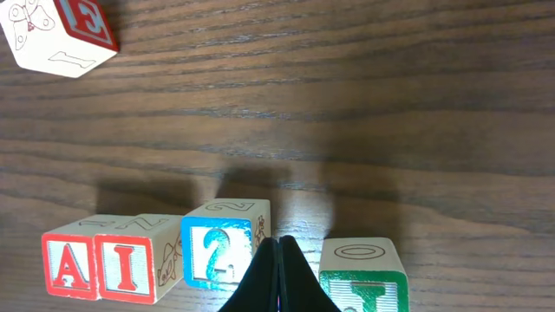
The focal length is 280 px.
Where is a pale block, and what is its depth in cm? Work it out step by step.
Location: (226, 226)
Edges: (226, 198), (226, 289)
Span in the image = 289 - 198 = 91 px
True span ≈ 3.8 cm
Depth = focal length * true span / span in the image = 280 * 3.8 / 91 = 11.7 cm
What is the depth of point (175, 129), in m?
0.14
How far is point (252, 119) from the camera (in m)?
0.13
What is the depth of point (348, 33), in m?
0.12
